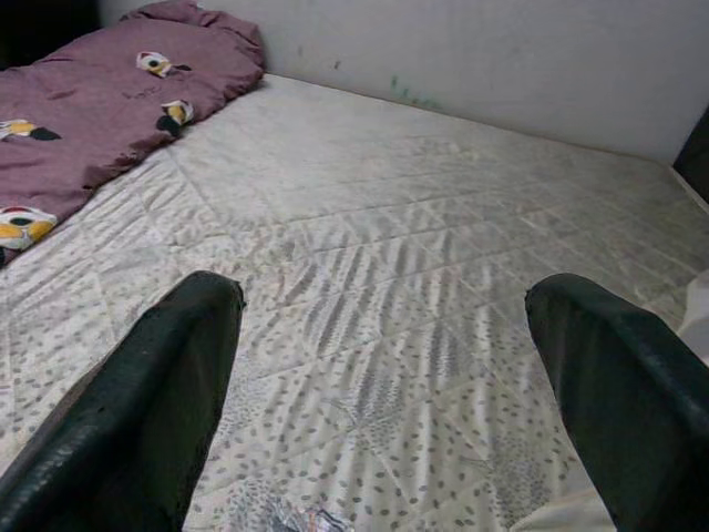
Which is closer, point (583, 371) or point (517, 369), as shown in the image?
point (583, 371)

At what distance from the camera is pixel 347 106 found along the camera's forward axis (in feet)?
4.153

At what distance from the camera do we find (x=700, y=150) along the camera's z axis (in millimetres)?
1164

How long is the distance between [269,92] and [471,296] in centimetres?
88.3

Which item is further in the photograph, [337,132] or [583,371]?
[337,132]

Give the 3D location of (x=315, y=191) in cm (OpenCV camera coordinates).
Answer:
(-7.0, -13.5, 85.6)

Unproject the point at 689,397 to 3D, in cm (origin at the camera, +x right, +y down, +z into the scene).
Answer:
(4.5, 1.8, 5.9)

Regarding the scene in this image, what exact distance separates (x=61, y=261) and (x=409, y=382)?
488 millimetres

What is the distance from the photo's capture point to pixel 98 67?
3.641 ft

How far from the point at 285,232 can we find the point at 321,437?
368mm

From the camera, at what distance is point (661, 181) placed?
1.177 metres

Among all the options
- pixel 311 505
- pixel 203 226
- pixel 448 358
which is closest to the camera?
pixel 311 505

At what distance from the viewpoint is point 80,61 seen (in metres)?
1.115

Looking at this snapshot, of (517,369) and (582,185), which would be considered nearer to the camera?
(517,369)

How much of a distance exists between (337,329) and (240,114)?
0.735m

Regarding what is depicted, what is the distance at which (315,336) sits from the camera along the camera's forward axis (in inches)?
22.11

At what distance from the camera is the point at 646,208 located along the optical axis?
1.029 m

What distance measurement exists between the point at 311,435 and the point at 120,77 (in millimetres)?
1029

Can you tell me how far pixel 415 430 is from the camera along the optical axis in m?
0.477

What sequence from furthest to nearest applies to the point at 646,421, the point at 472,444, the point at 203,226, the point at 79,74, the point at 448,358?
1. the point at 79,74
2. the point at 203,226
3. the point at 448,358
4. the point at 472,444
5. the point at 646,421

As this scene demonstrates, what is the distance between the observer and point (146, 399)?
0.058 metres

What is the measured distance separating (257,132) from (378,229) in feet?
1.432

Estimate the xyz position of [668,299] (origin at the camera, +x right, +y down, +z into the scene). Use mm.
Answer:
(534, 63, 754)
